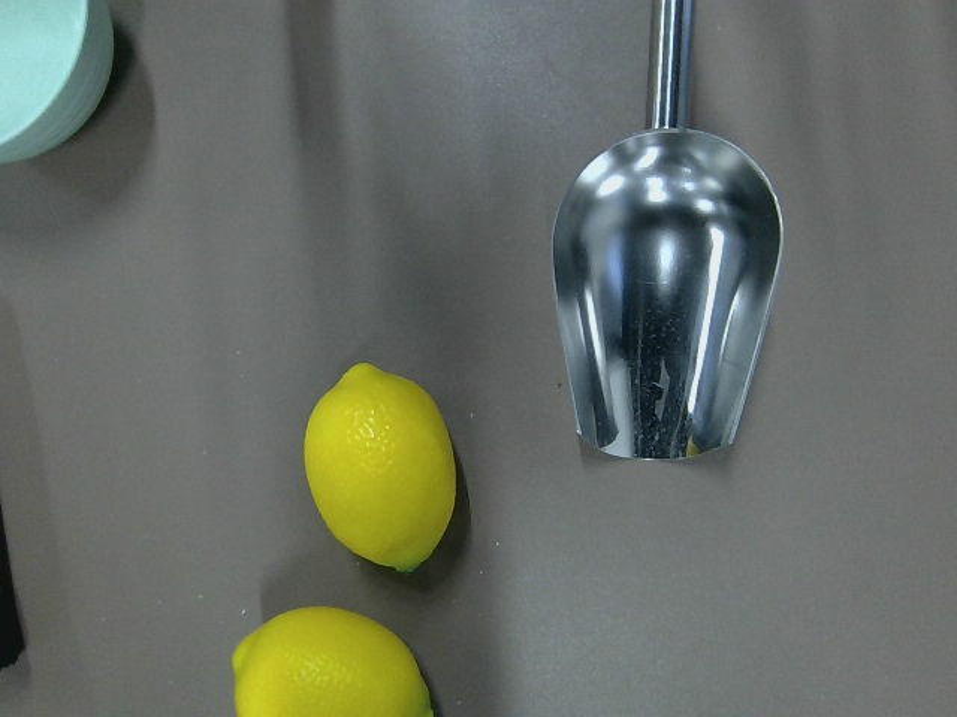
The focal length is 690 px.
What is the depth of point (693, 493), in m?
0.331
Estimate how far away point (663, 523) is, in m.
0.332
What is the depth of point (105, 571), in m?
0.363
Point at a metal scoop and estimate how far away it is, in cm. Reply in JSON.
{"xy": [669, 299], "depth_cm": 30.2}
